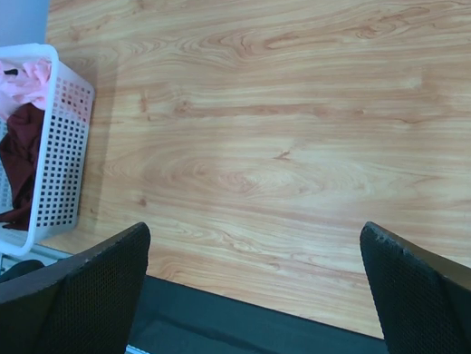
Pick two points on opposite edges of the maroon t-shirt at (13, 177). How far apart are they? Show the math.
Actual span ≈ 23.6 cm
Edges: (7, 228), (24, 105)
Span in the image = √((24 − 7)² + (228 − 105)²) = 124 px
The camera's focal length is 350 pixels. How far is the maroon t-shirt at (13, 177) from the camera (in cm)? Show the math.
Depth = focal length × actual span / span in the image = 350 × 23.6 / 124 = 66.6 cm
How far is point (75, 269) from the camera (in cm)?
9.5
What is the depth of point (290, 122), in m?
0.467
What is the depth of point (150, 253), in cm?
56.9
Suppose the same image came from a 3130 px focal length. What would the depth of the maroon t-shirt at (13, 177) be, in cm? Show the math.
Depth = focal length × actual span / span in the image = 3130 × 23.6 / 124 = 595.7 cm
